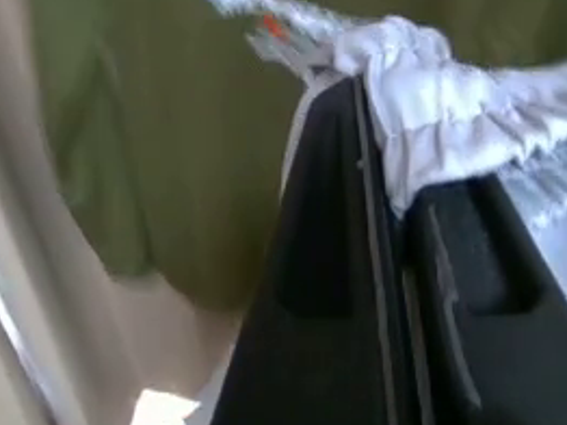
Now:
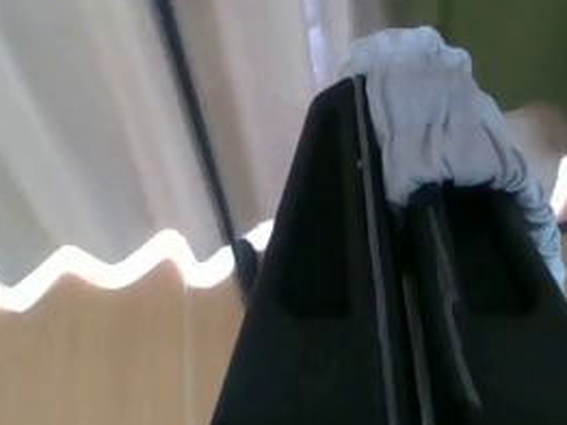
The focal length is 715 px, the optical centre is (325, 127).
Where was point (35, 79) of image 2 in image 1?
out of view
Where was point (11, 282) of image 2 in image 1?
out of view
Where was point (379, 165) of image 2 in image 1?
on the gripper
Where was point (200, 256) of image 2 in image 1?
out of view
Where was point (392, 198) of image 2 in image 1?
on the gripper
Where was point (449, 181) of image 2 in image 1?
on the gripper
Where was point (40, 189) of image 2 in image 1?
out of view
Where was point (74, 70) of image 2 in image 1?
out of view
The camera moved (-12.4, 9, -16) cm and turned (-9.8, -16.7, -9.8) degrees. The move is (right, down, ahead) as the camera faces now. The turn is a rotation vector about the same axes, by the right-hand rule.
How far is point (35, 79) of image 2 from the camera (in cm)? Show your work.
Same point in image 1: out of view, so can't triangulate
Depth by eye ≈ 96.7 cm
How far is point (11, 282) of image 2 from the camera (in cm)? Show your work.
Same point in image 1: out of view, so can't triangulate
Depth by eye ≈ 132.4 cm
